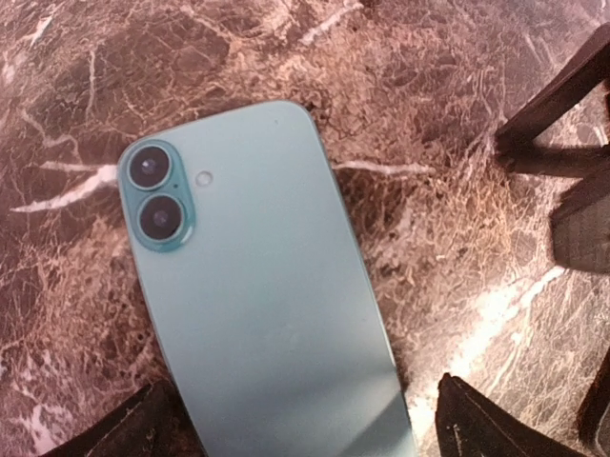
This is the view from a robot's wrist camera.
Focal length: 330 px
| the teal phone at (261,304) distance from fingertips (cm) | 3 |
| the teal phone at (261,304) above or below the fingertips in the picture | above |
